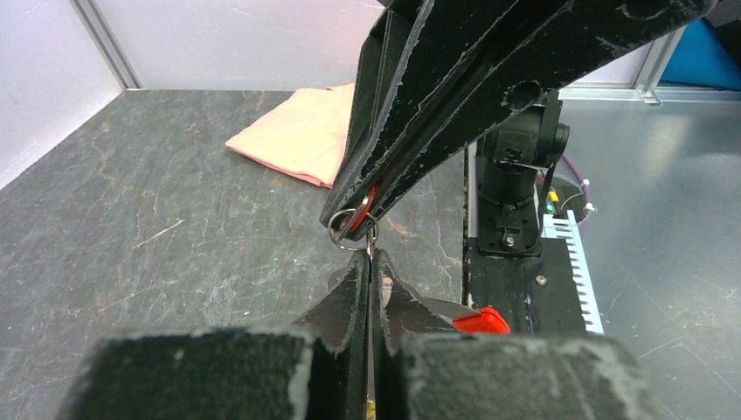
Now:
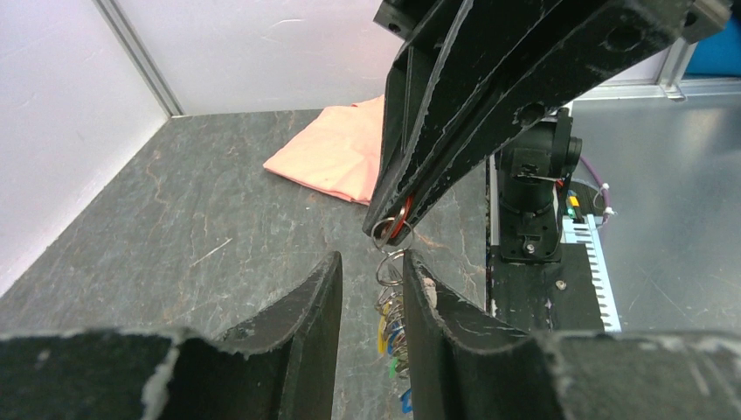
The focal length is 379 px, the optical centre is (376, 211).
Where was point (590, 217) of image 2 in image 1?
[570, 213]
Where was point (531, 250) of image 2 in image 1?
[511, 243]
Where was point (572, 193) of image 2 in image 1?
[552, 189]
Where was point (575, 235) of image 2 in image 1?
[555, 230]
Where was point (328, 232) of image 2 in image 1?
[294, 217]
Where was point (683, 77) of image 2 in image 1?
[658, 84]
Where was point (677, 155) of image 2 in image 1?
[654, 156]
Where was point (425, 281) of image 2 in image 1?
on the gripper
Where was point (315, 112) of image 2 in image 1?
[286, 94]
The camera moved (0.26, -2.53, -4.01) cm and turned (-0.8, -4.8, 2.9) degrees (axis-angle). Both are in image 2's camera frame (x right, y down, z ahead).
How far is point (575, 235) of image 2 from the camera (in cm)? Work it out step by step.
In image 1: (555, 230)
Lens distortion: small
Without the rotation = (555, 230) rotated by (0.8, 4.8, -2.9) degrees = (596, 215)
Shift in x = 596 - 575 = 21 px
Pixels from centre = 596 - 376 = 220 px
Depth = (focal length * move right - pixels from centre * move ahead) / shift = (379 * 0.26 - 220 * (-4.01)) / 21 = (98.54 - (-882.2)) / 21 = 980.74 / 21 = 46.7 cm
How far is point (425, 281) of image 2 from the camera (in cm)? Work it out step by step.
In image 1: it moves with the camera, so can't triangulate
Depth by eye: about 10.8 cm
